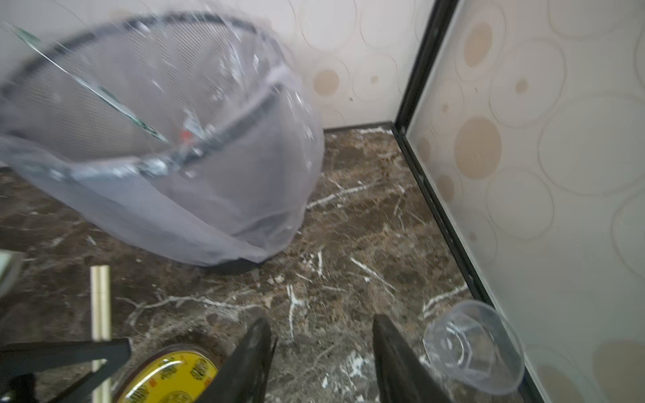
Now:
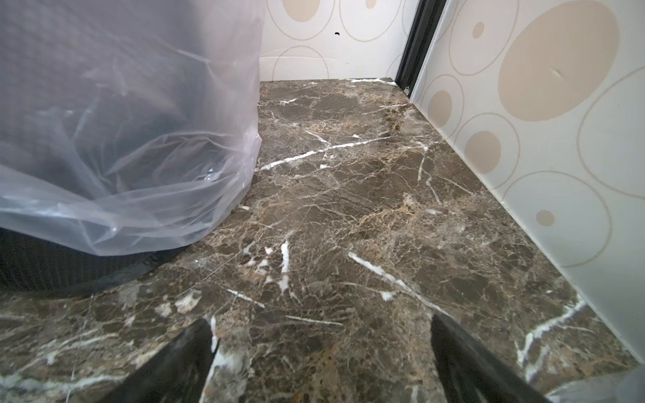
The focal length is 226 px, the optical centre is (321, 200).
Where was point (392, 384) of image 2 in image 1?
[365, 314]
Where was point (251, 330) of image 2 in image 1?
[307, 291]
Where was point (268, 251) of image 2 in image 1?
[312, 256]
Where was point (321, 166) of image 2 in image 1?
[338, 205]
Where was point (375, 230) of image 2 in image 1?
[364, 246]
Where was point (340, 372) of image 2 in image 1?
[343, 309]
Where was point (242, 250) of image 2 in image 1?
[300, 255]
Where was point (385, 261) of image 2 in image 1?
[368, 262]
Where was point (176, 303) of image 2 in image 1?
[275, 279]
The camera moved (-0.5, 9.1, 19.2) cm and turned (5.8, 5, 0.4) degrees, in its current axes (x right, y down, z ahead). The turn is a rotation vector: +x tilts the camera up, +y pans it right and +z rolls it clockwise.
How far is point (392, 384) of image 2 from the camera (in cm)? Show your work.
Same point in image 1: (365, 314)
Lens distortion: small, but non-square pixels can throw off triangulation
Estimated depth ~ 14.0 cm
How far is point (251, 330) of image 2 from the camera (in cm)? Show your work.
Same point in image 1: (307, 291)
Lens distortion: small, but non-square pixels can throw off triangulation
Estimated depth ~ 15.1 cm
